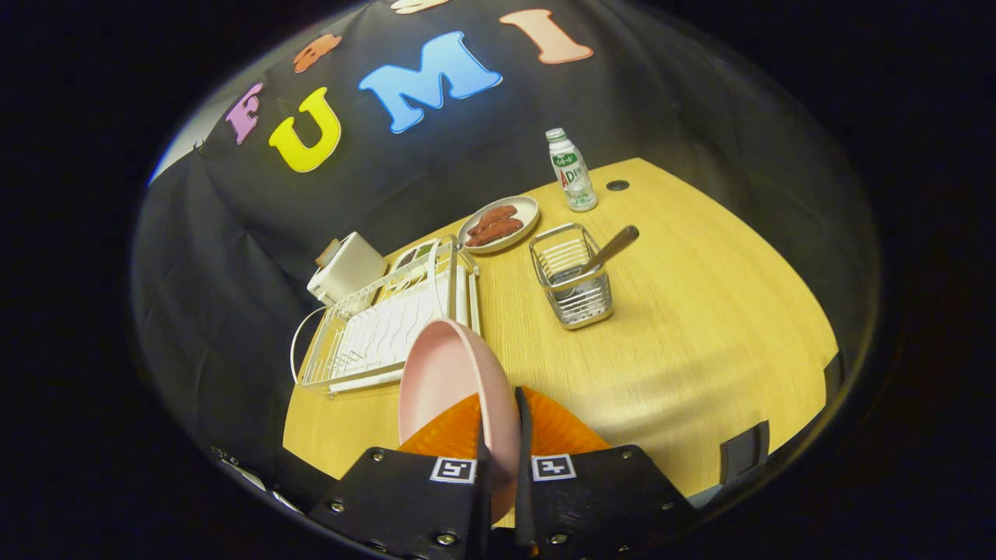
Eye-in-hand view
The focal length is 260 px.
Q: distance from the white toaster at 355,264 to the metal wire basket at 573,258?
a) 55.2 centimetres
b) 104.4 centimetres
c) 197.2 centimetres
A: a
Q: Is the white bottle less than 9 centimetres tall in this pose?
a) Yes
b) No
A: b
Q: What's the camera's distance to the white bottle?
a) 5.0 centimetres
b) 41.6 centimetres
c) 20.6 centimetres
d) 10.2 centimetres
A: b
